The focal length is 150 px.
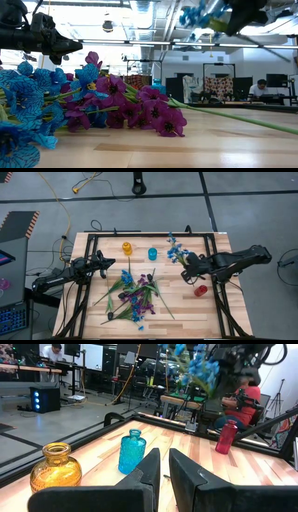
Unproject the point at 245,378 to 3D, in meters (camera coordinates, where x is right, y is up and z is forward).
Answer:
(0.269, 0.145, 0.424)

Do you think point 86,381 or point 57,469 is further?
point 86,381

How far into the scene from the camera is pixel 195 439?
27.44 inches

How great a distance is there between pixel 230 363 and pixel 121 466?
418 millimetres

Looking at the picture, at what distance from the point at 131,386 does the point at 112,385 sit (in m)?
1.220

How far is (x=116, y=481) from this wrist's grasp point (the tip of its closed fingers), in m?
0.275

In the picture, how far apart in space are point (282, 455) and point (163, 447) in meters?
0.538

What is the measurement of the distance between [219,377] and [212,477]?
485 millimetres

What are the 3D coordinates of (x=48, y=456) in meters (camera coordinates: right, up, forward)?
(-0.133, -0.035, 0.195)

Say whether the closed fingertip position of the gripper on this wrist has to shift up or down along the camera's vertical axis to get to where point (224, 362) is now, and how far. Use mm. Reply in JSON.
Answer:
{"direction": "up", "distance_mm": 215}

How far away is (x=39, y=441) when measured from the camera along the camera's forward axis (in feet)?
6.594

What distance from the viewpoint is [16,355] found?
3007 millimetres

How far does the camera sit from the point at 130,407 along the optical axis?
4477 millimetres

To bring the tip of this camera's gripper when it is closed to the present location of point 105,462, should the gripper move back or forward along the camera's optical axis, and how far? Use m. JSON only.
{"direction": "forward", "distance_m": 0.302}

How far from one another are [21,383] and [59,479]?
139.49 inches

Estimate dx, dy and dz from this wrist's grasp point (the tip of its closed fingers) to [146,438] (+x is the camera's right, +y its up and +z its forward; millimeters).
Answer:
(-25, -16, 508)

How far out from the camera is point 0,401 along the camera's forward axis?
2508 mm

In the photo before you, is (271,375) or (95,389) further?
(95,389)

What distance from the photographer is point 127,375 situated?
13.541 feet

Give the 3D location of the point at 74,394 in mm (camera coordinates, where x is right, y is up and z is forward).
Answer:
(-2209, 1028, 4372)

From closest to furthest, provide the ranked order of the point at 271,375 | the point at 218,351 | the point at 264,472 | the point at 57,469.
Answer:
1. the point at 57,469
2. the point at 218,351
3. the point at 264,472
4. the point at 271,375

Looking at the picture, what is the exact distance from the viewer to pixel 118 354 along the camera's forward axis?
4819 mm

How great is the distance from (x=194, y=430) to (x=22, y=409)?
137.67 inches

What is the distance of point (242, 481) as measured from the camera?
43.7 centimetres

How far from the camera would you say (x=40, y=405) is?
9.468ft

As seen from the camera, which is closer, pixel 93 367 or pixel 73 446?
pixel 73 446

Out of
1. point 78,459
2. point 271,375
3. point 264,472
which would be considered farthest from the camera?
point 271,375
